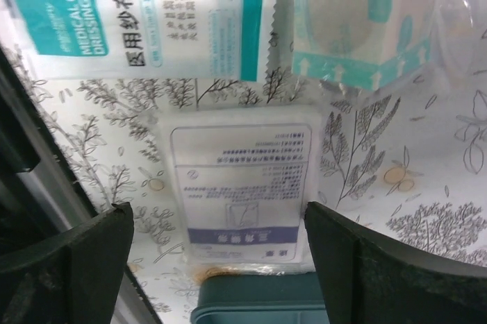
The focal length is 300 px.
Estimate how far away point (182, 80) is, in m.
0.131
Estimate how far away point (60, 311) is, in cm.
8.2
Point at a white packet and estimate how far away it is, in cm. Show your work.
Pixel: (89, 38)
Edges: (21, 40), (268, 40)
Apparent size = 268 - 21 = 247 px
Physical size: about 10.1 cm
Depth = focal length * physical size / apparent size = 300 * 10.1 / 247 = 12.3 cm
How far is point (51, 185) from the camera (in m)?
0.179
